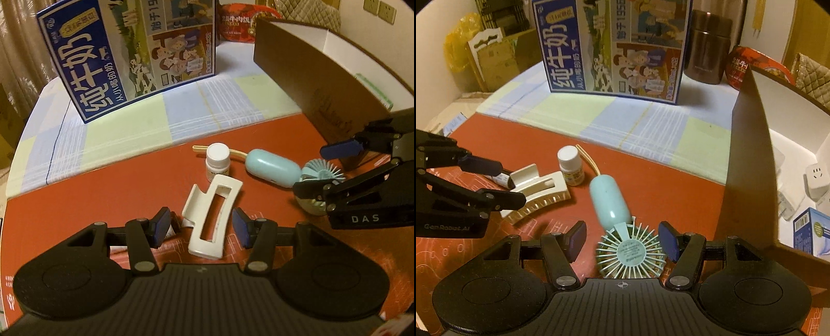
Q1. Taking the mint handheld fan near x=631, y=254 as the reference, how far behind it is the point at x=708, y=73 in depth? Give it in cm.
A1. Approx. 24.4 centimetres.

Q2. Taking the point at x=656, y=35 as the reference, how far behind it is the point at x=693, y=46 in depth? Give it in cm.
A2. Approx. 12.4 centimetres.

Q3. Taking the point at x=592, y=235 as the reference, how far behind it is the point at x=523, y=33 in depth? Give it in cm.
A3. Approx. 58.3 centimetres.

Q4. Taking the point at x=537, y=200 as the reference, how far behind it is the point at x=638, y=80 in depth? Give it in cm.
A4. Approx. 12.1 centimetres.

